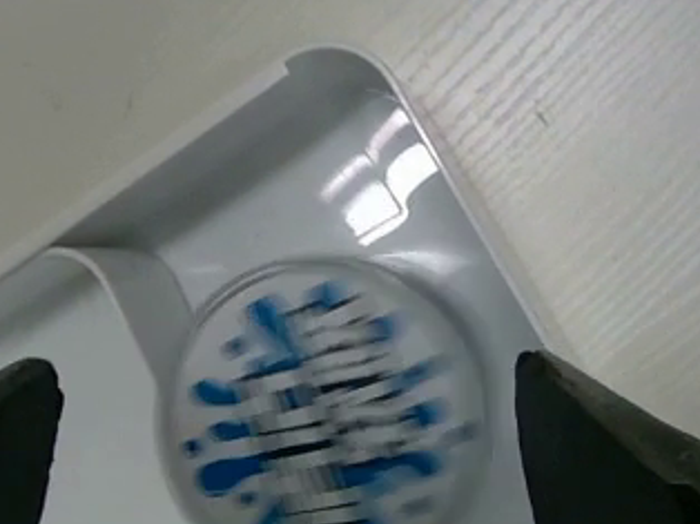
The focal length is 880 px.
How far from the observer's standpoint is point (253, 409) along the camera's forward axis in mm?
172

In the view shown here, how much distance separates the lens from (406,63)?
23.7 cm

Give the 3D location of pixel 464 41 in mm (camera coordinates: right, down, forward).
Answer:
(30, -58, 234)

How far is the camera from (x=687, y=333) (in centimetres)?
22.2

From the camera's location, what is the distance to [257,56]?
0.808 ft

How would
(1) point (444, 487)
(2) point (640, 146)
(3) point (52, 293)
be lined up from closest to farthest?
1. (1) point (444, 487)
2. (2) point (640, 146)
3. (3) point (52, 293)

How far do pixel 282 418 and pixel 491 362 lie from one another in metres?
0.08

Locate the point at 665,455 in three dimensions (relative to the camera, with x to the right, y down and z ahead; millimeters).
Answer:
(34, 21, 97)

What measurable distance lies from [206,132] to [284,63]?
0.03 metres

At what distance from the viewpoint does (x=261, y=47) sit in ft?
0.81

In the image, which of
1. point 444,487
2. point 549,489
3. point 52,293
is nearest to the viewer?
point 549,489

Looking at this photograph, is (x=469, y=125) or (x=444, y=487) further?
(x=469, y=125)

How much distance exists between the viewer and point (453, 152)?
233mm

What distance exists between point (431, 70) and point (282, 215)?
0.183 ft

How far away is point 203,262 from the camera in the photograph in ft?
0.81

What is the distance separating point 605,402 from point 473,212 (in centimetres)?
10.9

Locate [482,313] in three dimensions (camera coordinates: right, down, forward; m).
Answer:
(0.034, 0.013, 0.231)

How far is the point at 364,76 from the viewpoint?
0.23 m

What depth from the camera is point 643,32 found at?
224 mm

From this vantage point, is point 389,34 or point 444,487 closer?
point 444,487

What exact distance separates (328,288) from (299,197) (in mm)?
76

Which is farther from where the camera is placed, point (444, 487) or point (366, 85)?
point (366, 85)

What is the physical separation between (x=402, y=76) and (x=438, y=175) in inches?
1.11
